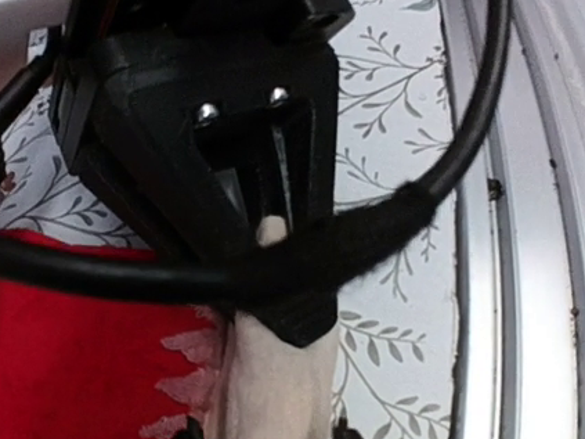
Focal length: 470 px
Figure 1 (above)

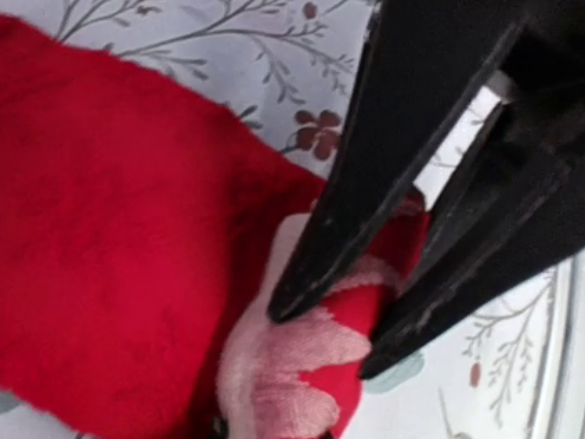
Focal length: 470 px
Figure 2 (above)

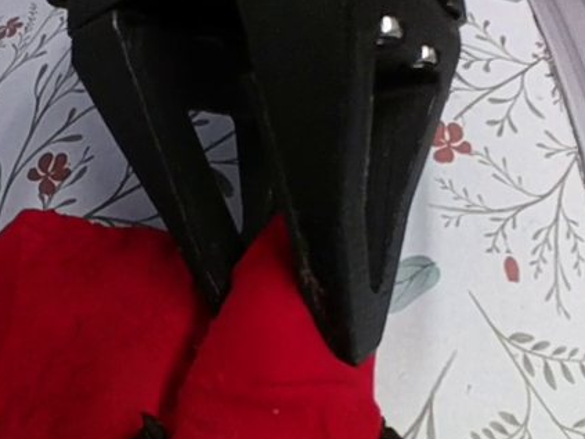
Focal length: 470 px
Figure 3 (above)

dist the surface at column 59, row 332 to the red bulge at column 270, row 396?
Roughly 5.8cm
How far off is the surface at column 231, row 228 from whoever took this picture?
Roughly 10.1cm
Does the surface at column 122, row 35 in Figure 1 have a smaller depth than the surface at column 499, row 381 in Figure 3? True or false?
True
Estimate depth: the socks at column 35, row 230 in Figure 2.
Roughly 8.7cm
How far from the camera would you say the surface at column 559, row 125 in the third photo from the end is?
Roughly 18.4cm
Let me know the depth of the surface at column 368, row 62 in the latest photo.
Roughly 6.7cm
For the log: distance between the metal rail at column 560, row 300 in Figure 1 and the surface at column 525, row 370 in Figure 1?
Roughly 3.0cm
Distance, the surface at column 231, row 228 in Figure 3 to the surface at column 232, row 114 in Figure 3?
Roughly 2.9cm
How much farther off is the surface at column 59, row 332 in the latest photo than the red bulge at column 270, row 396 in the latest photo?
Roughly 2.5cm
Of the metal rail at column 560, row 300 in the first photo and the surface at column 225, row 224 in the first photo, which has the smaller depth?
The surface at column 225, row 224 in the first photo
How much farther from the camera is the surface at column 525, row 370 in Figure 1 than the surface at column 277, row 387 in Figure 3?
5.7cm
